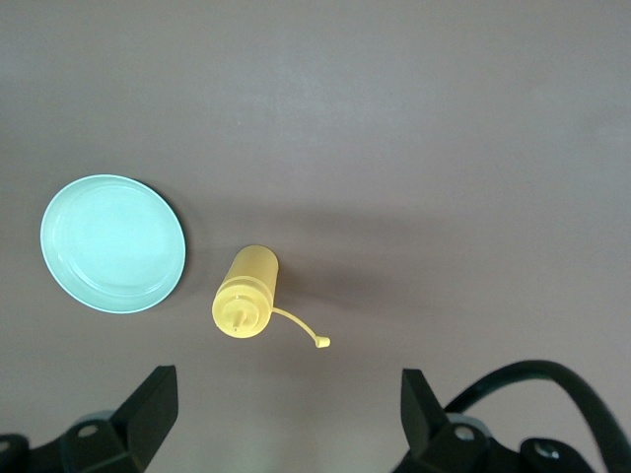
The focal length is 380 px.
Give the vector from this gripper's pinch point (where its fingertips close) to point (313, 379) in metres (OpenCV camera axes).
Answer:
(0.003, 0.166, 0.441)

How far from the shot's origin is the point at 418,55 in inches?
19.51

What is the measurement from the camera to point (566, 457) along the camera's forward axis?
9.3 centimetres

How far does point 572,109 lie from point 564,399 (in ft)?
1.490

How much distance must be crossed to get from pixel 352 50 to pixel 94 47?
1.100ft

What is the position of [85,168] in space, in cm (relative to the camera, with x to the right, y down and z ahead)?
(-32.3, -9.6, 52.6)

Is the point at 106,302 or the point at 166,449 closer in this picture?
the point at 106,302

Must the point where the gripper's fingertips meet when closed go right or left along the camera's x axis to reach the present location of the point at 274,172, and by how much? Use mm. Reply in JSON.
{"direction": "left", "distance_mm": 49}

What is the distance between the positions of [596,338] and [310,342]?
17.73 inches

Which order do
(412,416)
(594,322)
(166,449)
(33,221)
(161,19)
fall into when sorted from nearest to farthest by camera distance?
(412,416) → (161,19) → (33,221) → (594,322) → (166,449)

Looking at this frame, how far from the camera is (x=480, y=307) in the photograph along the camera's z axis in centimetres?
57.9

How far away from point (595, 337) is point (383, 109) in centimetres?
48.5

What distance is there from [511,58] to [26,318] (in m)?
0.791

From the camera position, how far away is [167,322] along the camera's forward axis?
1.906 feet

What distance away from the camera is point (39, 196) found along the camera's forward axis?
0.534 metres

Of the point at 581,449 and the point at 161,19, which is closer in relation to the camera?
the point at 161,19

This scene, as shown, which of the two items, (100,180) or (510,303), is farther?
(510,303)

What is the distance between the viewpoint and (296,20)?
0.485 meters

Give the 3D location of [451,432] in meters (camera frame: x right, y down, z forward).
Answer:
(0.038, 0.055, 0.107)

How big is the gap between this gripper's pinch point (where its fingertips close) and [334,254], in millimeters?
396

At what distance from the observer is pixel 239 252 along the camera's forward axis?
0.547 m

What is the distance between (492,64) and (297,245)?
358mm

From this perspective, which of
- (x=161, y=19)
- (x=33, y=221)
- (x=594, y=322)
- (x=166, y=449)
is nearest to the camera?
(x=161, y=19)

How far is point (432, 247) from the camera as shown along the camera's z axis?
556 millimetres

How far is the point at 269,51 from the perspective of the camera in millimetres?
493

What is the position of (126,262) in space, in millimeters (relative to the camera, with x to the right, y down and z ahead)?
(-278, 36, 553)

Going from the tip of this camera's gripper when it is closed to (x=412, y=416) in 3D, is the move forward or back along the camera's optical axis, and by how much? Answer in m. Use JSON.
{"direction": "back", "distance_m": 0.035}
